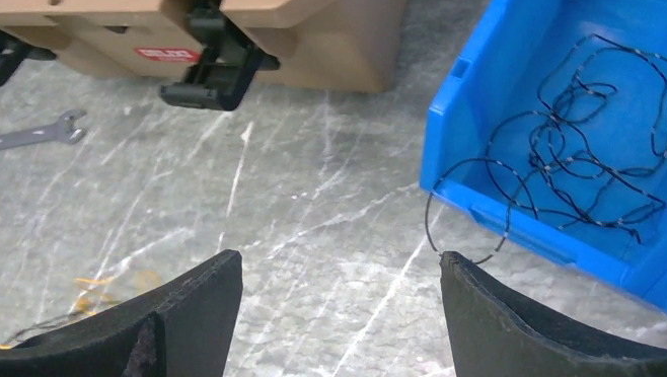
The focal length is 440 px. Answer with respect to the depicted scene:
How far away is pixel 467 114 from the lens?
0.288 meters

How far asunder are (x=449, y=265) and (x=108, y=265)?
450 mm

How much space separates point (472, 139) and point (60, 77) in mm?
553

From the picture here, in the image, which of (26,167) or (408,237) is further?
(26,167)

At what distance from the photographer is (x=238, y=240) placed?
1.395 feet

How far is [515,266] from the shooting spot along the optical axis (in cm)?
32.3

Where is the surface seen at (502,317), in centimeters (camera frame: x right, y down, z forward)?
(3.3, 2.5, 8.4)

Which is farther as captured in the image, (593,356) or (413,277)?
(413,277)

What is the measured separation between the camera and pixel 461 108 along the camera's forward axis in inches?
10.83

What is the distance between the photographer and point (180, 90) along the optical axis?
289mm

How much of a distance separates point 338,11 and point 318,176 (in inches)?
6.46

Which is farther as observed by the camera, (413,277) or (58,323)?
(58,323)

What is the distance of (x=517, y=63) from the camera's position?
1.087 feet

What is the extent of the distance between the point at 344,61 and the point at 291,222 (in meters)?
0.152

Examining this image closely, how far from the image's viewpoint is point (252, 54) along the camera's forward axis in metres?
0.303

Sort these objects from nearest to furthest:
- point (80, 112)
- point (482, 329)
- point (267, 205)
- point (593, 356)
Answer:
point (593, 356) < point (482, 329) < point (267, 205) < point (80, 112)

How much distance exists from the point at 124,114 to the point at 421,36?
0.355m

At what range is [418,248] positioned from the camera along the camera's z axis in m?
0.356

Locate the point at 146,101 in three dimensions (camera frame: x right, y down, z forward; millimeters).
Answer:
(-217, -100, 525)

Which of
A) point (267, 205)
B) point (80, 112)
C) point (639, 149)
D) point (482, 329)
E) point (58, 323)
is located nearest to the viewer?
point (482, 329)

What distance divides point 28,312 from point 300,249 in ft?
1.140

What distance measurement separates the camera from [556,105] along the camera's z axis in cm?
33.7

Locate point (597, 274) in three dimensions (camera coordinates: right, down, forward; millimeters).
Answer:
(159, 51, 253)
